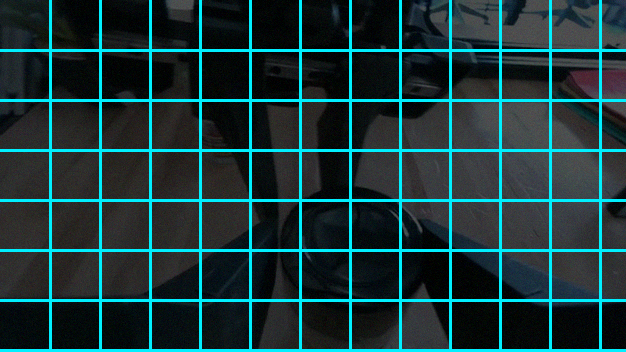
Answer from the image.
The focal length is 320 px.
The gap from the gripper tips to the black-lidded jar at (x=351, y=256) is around 0.7 inches.
